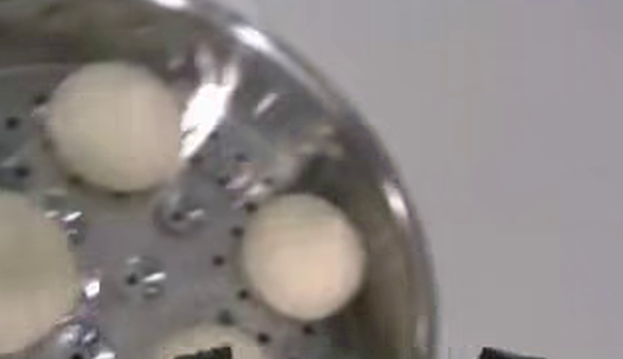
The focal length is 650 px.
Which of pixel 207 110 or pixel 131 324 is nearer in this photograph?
pixel 131 324

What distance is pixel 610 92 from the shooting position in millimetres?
438

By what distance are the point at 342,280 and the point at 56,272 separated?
0.16 m

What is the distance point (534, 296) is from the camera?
0.49 m

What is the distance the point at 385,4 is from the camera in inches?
24.44

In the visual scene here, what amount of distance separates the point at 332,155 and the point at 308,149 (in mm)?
20

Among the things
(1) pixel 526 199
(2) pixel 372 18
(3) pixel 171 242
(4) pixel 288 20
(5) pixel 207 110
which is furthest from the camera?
(4) pixel 288 20

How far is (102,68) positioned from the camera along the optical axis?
0.37 metres

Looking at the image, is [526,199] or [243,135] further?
[526,199]

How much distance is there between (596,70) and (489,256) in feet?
0.54

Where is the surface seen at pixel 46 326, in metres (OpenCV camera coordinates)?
(-0.119, 0.066, 0.292)

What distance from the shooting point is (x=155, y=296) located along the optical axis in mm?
349

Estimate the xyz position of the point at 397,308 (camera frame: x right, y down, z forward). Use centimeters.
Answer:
(4.9, 7.3, 36.4)

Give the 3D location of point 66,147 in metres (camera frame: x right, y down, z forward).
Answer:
(-0.131, -0.017, 0.352)

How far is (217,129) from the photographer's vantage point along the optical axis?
1.429 feet

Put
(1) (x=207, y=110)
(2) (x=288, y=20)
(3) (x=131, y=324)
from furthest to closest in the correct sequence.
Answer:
(2) (x=288, y=20)
(1) (x=207, y=110)
(3) (x=131, y=324)

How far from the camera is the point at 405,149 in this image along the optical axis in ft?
1.97

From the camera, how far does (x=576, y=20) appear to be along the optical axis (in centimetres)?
45.9

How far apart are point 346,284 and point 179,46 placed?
0.576ft

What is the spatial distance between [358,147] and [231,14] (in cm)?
10.9

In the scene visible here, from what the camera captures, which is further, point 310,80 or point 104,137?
point 310,80

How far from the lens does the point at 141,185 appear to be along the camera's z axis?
0.37 m

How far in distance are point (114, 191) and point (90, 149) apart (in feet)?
0.10
